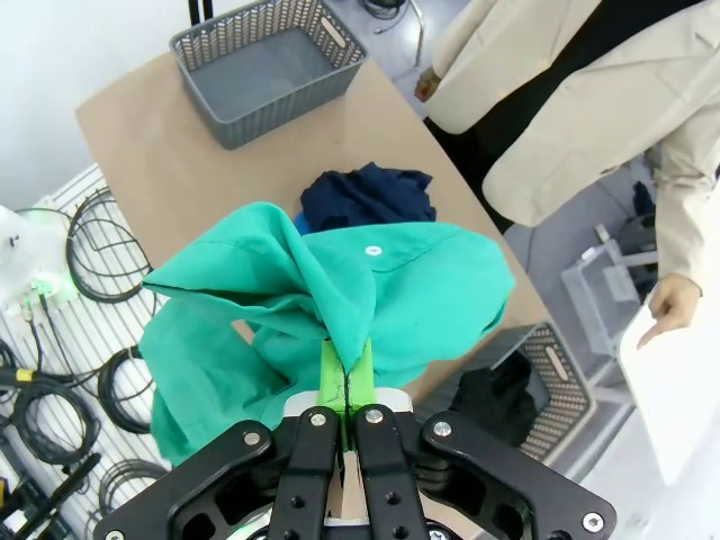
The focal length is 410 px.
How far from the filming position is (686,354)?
0.968 meters

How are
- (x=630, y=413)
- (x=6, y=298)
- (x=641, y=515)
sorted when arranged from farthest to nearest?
1. (x=630, y=413)
2. (x=641, y=515)
3. (x=6, y=298)

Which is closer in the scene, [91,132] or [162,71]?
[91,132]

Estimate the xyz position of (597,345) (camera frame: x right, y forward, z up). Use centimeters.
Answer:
(124.7, 188.0, -35.5)

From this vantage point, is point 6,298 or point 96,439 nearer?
point 6,298

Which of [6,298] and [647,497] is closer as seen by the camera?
[6,298]

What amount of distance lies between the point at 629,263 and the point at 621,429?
3.069ft

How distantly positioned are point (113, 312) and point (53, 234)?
8.63 inches

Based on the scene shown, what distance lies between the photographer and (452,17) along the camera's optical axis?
1.997 meters

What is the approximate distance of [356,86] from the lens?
2.575 feet

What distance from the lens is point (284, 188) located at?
0.720m

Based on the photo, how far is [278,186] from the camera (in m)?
0.718

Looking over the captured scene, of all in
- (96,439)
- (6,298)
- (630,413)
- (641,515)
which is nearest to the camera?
(6,298)

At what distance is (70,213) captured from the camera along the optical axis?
0.727 metres

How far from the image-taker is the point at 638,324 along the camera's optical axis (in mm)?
911

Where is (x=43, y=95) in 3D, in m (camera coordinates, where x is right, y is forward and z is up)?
(-0.829, 0.760, 0.480)

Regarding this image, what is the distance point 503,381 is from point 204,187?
2.154ft

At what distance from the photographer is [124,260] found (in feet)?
2.494

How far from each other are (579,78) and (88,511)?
1.284 m

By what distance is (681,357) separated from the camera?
0.957 metres

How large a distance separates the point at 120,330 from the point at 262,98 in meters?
0.546

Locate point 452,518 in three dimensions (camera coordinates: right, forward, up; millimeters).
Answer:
(186, 708, -479)

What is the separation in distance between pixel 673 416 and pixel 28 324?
67.00 inches
